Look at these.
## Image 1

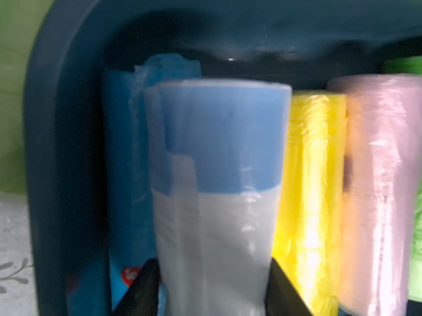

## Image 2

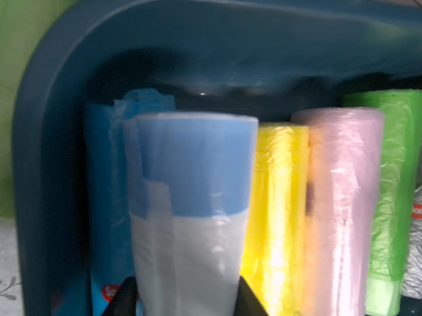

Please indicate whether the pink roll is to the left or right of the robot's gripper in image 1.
Right.

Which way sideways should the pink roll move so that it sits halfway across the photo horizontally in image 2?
Left.

